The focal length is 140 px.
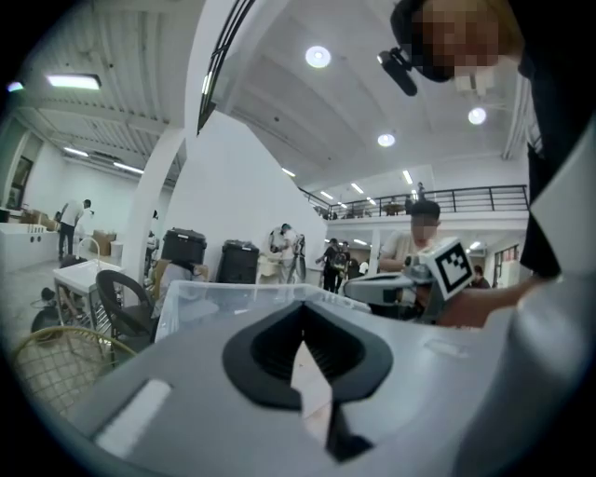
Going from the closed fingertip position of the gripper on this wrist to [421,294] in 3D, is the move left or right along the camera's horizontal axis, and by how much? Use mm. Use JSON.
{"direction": "right", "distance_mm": 164}

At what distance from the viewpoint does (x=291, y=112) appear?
179.28 inches

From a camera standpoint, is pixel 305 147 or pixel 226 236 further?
pixel 305 147

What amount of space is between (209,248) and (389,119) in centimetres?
684.7

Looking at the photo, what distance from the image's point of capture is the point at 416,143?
4181mm

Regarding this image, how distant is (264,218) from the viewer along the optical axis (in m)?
3.09

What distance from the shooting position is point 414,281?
0.530ft

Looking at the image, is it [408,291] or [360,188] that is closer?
[408,291]

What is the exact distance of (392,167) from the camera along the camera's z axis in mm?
5527

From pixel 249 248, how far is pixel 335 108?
18.360 ft

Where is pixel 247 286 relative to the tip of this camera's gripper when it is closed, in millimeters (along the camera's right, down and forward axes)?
(-210, 159, 399)

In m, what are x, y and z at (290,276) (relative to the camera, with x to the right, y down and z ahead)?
(-0.195, 0.939, 2.887)

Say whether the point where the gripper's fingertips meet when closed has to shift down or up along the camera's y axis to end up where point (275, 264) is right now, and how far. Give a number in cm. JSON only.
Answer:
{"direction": "down", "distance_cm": 62.4}

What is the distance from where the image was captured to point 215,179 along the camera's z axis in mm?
2384

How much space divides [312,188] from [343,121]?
170.40 inches

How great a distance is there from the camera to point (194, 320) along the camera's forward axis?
0.36 meters

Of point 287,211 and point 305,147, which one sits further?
point 305,147

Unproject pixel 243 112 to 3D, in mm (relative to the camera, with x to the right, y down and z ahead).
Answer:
(-2367, -5082, 4664)

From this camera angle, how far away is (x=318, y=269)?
3.66m

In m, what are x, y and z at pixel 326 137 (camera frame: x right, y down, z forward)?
(1.184, -4.140, 5.432)

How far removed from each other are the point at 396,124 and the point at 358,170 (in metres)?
2.83

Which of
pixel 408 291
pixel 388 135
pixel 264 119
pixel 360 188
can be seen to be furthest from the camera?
pixel 360 188

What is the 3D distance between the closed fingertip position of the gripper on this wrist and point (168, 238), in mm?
2125

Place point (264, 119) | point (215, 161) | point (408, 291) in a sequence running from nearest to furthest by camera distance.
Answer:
1. point (408, 291)
2. point (215, 161)
3. point (264, 119)

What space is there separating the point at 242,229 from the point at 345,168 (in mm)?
6342

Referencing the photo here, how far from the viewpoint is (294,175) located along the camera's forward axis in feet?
27.56

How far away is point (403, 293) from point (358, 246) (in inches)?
328.06
